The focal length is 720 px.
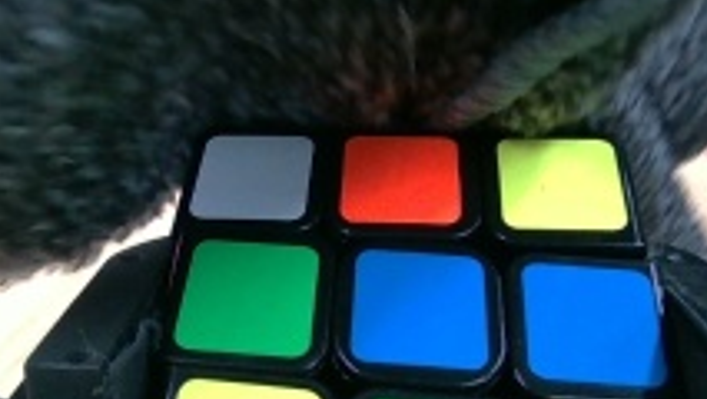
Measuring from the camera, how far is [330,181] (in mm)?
97

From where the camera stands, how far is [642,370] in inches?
3.19

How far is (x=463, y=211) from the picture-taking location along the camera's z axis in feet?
0.311

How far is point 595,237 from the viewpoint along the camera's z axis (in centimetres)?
9.3

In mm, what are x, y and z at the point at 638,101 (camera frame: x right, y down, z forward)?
(48, -16, 127)

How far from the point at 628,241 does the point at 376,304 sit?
0.110ft

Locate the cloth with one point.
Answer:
[124,48]

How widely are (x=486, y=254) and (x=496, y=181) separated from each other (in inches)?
0.44

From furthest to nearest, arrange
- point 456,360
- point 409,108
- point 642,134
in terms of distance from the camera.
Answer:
point 642,134 → point 409,108 → point 456,360

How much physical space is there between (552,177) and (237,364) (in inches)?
1.93

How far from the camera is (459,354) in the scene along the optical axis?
82 mm

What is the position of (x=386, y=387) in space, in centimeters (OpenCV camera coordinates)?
(0.4, 2.1, 8.1)

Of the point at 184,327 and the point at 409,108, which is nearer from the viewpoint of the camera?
the point at 184,327

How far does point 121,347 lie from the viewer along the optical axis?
0.244 feet

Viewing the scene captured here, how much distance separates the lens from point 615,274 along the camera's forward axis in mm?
90

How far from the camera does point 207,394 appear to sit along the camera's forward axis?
0.078 metres

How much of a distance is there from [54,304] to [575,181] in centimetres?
23.3

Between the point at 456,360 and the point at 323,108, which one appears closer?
the point at 456,360
